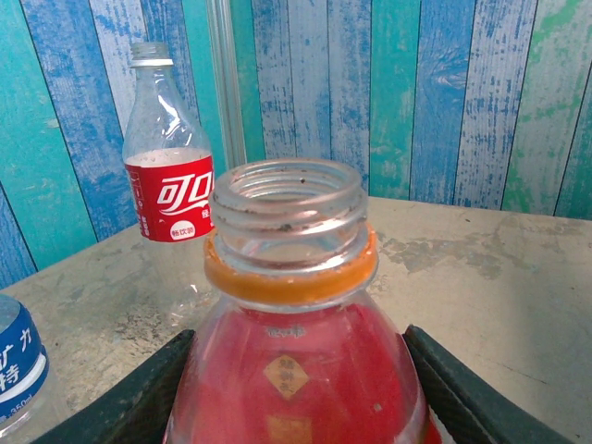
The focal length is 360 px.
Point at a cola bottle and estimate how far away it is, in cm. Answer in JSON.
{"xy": [167, 153], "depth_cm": 27.7}
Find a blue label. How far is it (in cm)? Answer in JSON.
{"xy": [19, 339], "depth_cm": 19.2}
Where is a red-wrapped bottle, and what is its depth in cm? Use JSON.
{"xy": [297, 361], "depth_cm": 6.2}
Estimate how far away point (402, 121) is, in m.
0.659
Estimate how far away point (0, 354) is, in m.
0.182
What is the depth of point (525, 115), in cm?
57.1
